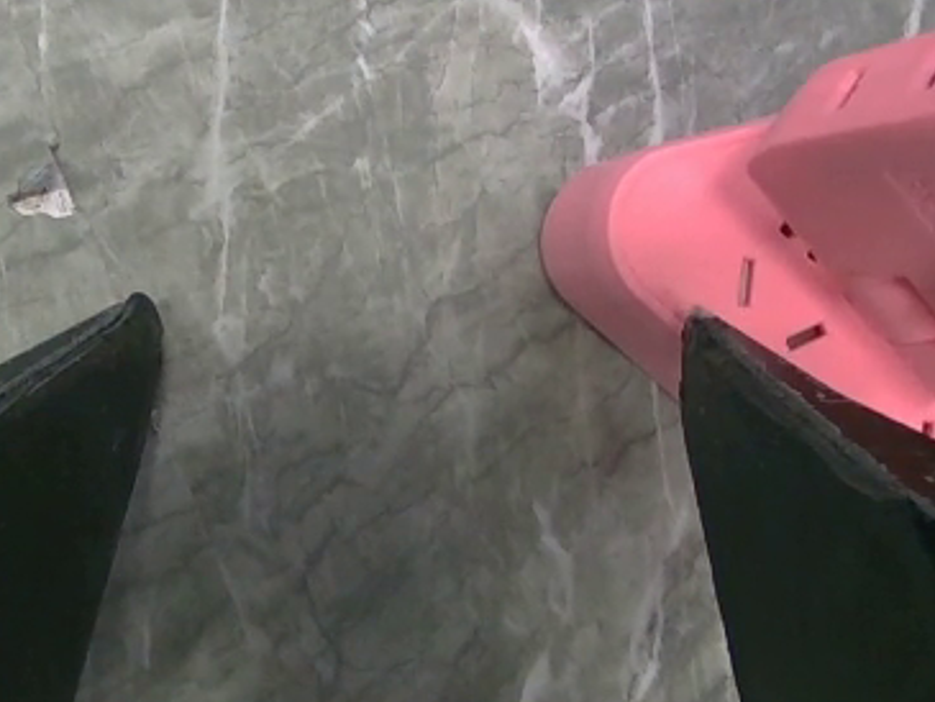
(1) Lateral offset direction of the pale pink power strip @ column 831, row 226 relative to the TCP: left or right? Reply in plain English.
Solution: The side of the gripper that the pale pink power strip @ column 831, row 226 is on is the right.
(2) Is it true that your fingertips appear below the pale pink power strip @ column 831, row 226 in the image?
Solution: Yes.
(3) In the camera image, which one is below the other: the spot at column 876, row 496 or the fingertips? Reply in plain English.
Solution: The spot at column 876, row 496 appears below the fingertips in the camera image.
